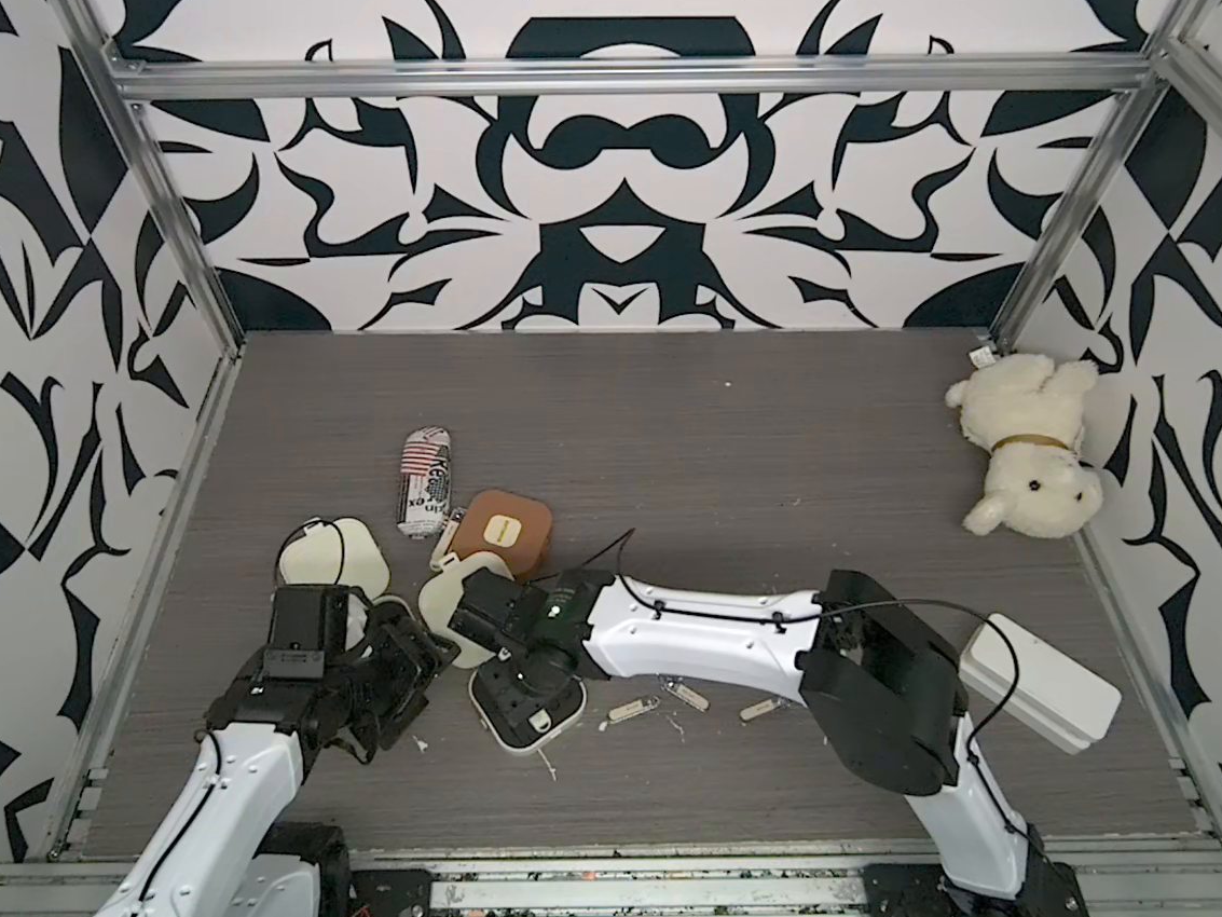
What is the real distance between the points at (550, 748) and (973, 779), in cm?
42.7
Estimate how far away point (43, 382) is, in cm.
85.7
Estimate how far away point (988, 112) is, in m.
1.00
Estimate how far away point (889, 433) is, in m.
1.11
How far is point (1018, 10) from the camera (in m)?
0.91
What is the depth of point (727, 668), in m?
0.55
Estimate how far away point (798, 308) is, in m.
1.24
